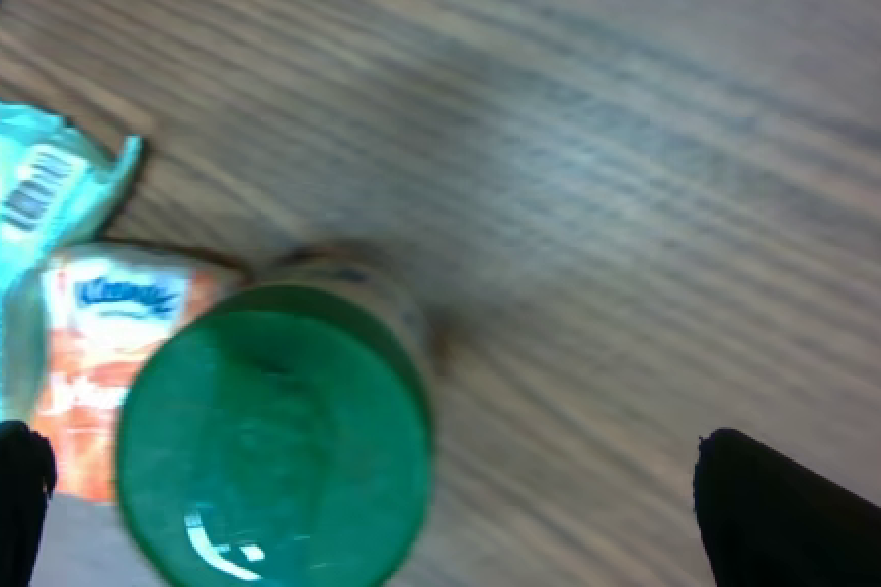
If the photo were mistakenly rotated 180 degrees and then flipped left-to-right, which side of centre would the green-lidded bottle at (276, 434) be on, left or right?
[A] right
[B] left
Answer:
[B] left
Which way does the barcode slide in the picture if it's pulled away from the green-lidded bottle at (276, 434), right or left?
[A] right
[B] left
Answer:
[B] left
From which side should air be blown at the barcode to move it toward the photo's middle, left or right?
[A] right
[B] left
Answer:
[B] left
